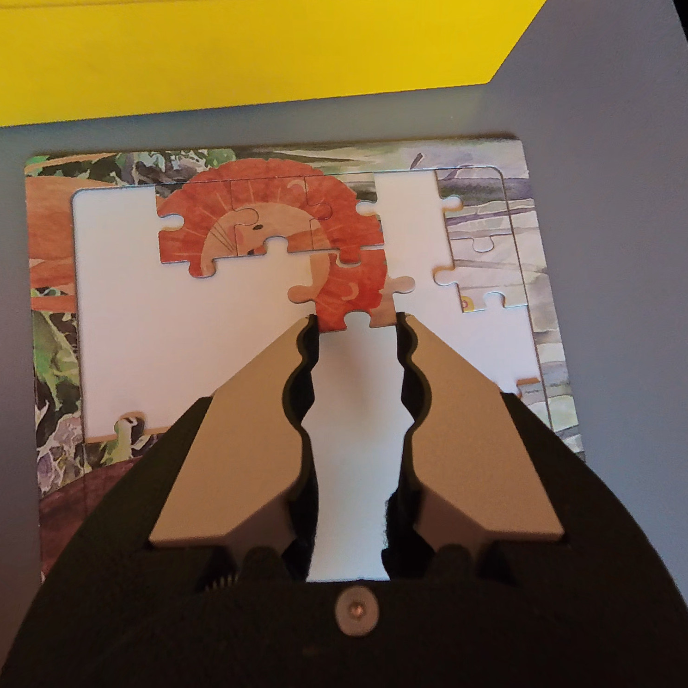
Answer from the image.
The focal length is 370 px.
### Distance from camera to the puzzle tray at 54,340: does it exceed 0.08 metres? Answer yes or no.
Yes.

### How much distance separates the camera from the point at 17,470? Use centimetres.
About 14.3 centimetres from the camera.

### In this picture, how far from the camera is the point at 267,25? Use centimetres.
About 13.2 centimetres.

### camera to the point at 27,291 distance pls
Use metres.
Its depth is about 0.153 metres.

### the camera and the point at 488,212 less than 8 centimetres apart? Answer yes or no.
No.

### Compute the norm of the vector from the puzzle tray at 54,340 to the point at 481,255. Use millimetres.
Approximately 180 millimetres.

